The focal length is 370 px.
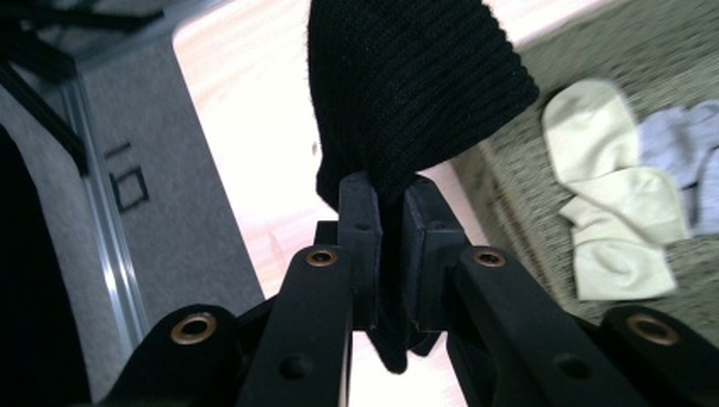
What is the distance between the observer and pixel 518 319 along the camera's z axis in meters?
0.059

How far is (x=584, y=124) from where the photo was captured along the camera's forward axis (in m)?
0.348

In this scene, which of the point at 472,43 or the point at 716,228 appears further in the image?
the point at 716,228

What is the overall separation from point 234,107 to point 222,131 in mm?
30

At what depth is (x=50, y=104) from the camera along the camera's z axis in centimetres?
116.3

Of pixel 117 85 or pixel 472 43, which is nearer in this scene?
pixel 472 43

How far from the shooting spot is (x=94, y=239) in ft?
3.572

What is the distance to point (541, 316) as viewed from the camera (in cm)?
6.0

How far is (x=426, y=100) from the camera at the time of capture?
97mm

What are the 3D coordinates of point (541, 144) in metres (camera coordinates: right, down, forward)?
(0.180, -0.057, 0.358)

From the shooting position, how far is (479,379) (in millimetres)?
72

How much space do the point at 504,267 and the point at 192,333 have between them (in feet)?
0.198

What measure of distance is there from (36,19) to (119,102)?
272 millimetres

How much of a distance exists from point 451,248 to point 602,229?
31.9 centimetres

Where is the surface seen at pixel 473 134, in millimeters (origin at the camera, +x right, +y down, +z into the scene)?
(32, -19, 102)

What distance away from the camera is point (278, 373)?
5.0 centimetres

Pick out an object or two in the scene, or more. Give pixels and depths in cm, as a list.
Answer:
- grey sock [691, 160]: 31.5 cm
- black sock [407, 94]: 9.7 cm

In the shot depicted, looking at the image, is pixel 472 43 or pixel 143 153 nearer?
pixel 472 43
